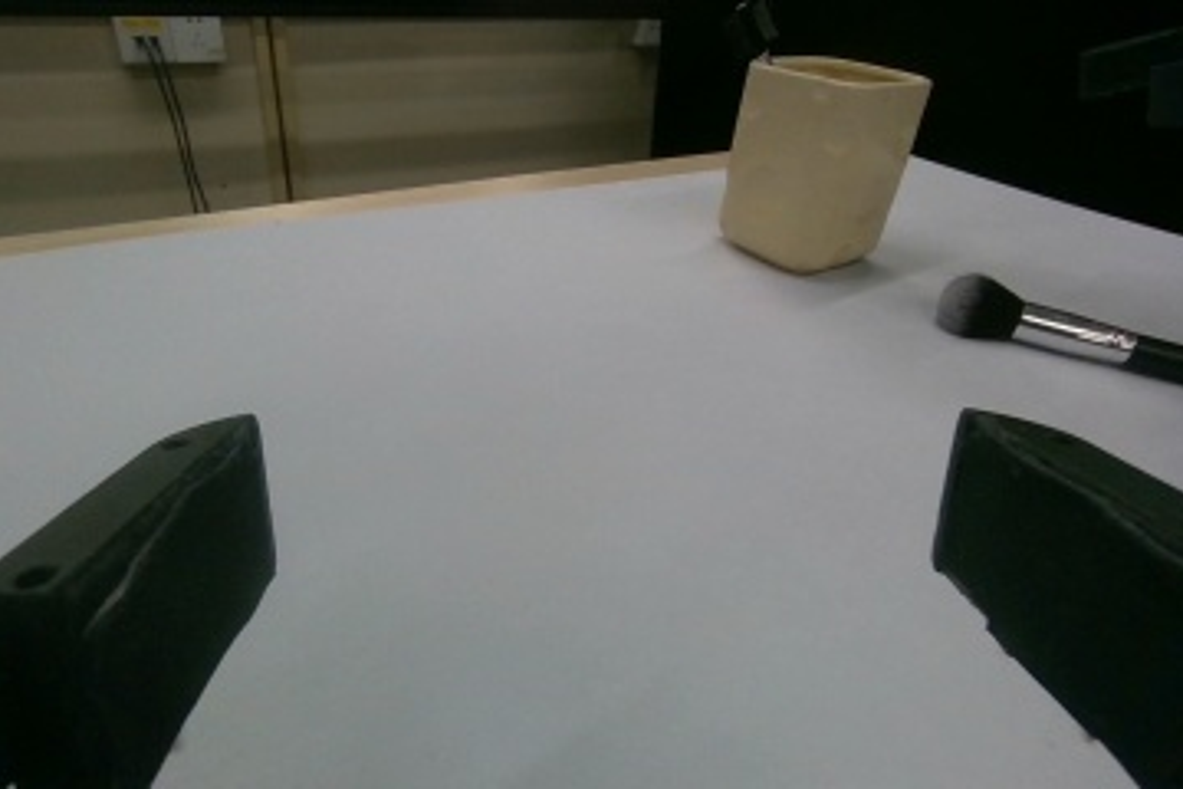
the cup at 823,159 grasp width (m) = 0.096
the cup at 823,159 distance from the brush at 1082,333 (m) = 0.156
